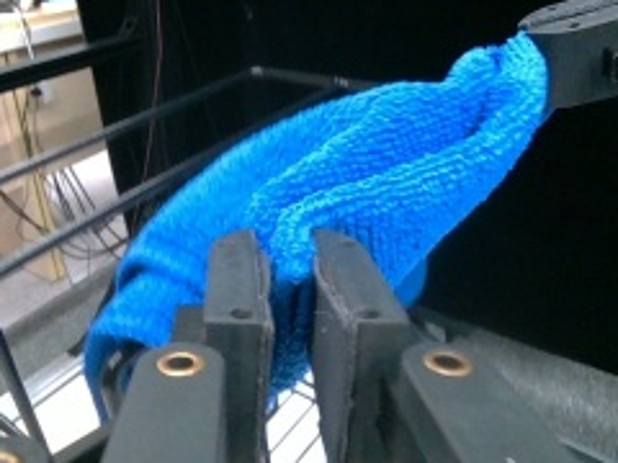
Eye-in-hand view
Please tell me the depth of the cloth near [361, 168] as seen from the camera.
A: 0.5 feet
B: 0.9 feet
C: 0.1 feet
D: 0.3 feet
A
Taking depth into account, what's the distance between the cloth near [361, 168] and the spot at pixel [27, 124]?
A: 4.6 feet
B: 6.8 feet
A
Depth reading at the spot at pixel [27, 124]?
A: 2.6 feet
B: 4.4 feet
B
How far is the spot at pixel [16, 284] from me, looking through this camera?
A: 5.1 feet
B: 2.4 feet
A
farther from camera: the spot at pixel [78, 168] or the spot at pixel [570, 353]?
A: the spot at pixel [570, 353]
B: the spot at pixel [78, 168]
B
